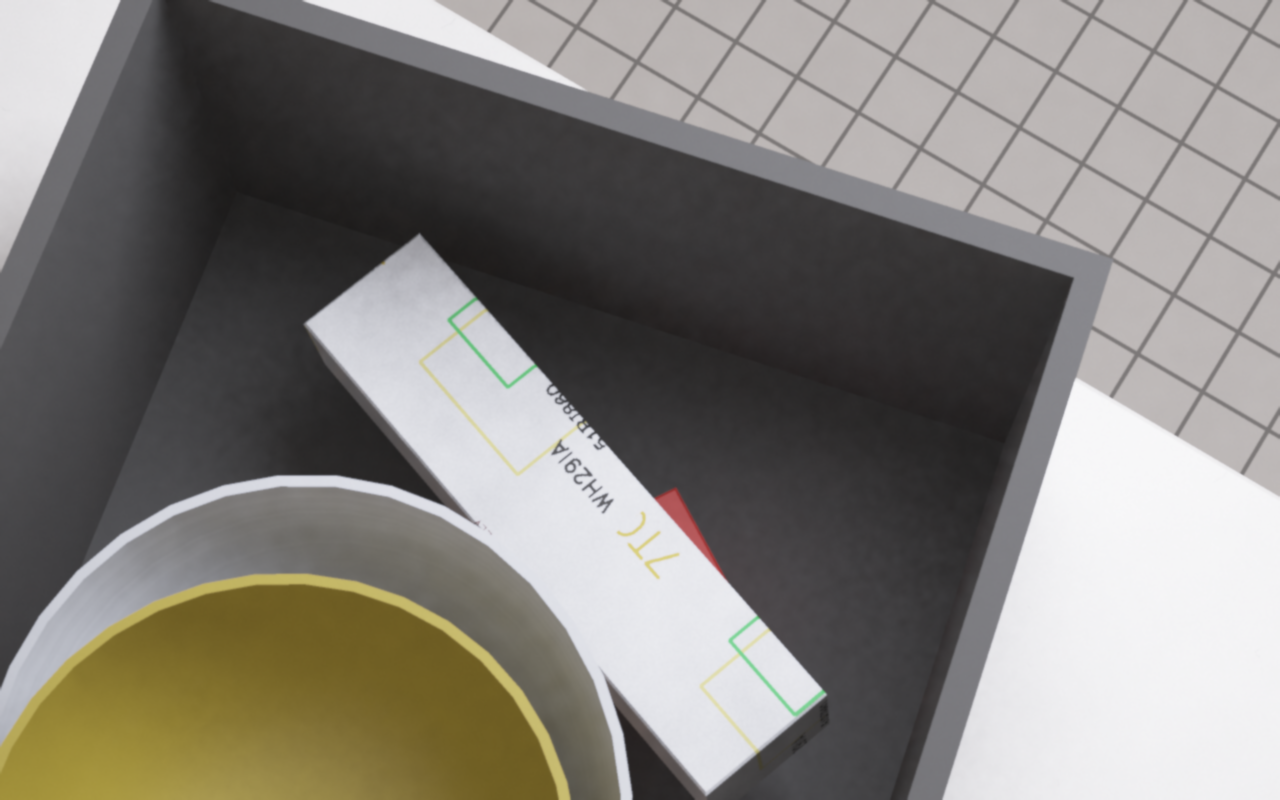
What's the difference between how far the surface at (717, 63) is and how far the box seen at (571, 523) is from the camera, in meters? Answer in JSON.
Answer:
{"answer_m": 1.029}
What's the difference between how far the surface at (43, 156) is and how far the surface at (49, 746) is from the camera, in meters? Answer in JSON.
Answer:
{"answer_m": 0.212}
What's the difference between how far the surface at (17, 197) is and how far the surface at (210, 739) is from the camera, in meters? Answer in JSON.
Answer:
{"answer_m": 0.171}
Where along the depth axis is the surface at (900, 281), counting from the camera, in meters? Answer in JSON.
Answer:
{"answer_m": 0.864}
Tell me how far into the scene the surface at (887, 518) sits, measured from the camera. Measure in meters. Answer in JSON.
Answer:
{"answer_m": 0.966}
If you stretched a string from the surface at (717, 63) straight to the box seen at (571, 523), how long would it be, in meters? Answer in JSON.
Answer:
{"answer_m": 1.065}
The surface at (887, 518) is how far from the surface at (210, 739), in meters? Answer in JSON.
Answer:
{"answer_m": 0.255}
